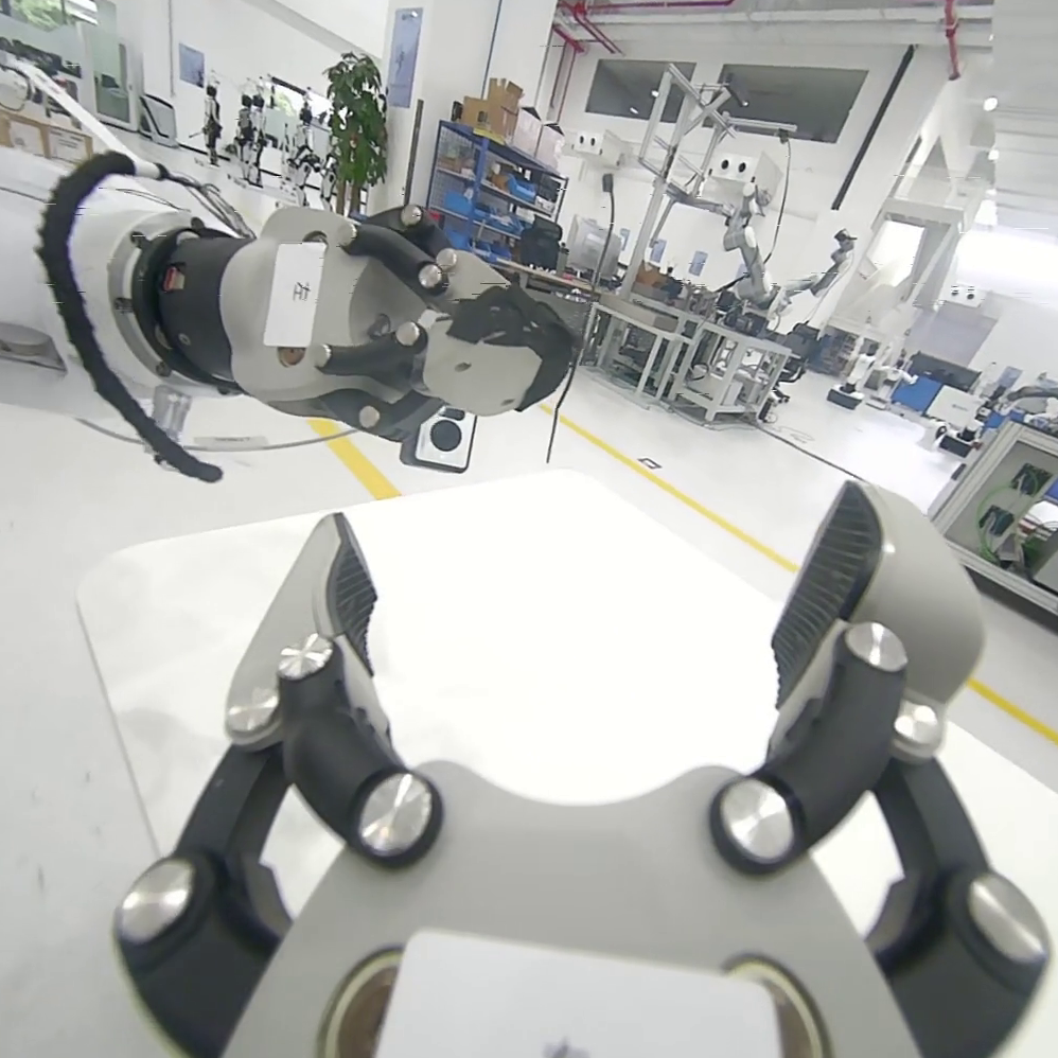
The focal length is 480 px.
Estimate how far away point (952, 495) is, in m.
2.822
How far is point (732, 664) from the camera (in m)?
0.488
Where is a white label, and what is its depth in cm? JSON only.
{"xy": [476, 1006], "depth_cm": 4.5}
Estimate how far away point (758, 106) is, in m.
5.712
